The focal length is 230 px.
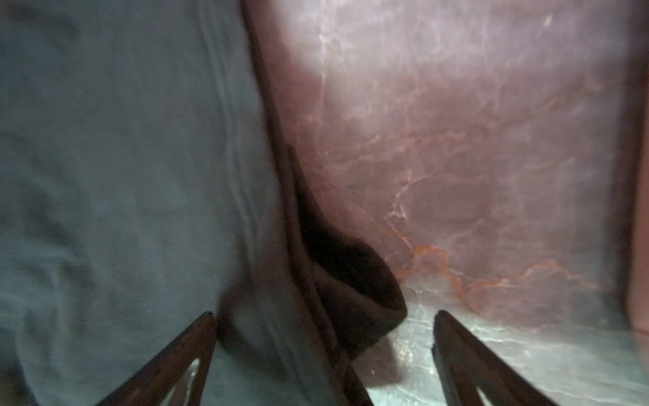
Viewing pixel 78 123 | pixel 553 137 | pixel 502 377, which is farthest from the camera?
pixel 78 123

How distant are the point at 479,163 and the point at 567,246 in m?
0.047

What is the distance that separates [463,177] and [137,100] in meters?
0.156

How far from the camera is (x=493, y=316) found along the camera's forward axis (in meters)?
0.104

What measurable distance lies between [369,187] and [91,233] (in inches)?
5.59

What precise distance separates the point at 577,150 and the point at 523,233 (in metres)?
0.037

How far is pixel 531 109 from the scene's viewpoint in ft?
0.312

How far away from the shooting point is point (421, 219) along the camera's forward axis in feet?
0.357

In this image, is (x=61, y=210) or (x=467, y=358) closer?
(x=467, y=358)

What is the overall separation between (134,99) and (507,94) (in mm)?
169

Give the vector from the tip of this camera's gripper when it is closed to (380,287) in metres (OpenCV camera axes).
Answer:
(0.030, -0.010, 0.016)

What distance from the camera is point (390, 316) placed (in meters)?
0.107

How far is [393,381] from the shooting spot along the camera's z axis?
0.118 metres

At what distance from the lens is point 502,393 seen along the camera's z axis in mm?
60

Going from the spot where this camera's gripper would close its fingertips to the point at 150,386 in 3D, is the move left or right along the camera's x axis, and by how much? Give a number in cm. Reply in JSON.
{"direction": "left", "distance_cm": 4.5}

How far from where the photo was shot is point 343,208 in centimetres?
11.8

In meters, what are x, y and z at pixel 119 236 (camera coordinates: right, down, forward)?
(-0.099, 0.018, 0.112)

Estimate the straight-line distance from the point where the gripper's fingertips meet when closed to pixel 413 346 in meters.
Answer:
0.055

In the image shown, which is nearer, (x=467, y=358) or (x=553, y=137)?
(x=467, y=358)

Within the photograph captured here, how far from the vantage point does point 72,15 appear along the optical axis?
117mm

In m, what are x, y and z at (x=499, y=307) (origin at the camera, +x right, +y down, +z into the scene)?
(0.081, 0.047, 0.103)

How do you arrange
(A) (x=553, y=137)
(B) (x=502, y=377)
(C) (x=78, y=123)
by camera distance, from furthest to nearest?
(C) (x=78, y=123) > (A) (x=553, y=137) > (B) (x=502, y=377)

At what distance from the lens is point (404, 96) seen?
0.352 ft

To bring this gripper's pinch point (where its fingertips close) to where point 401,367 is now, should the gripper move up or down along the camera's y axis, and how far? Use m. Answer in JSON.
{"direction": "down", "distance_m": 0.031}

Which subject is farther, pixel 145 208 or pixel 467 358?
pixel 145 208

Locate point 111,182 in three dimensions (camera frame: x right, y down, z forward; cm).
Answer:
(-10.3, -0.7, 11.2)

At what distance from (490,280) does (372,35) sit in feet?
0.394
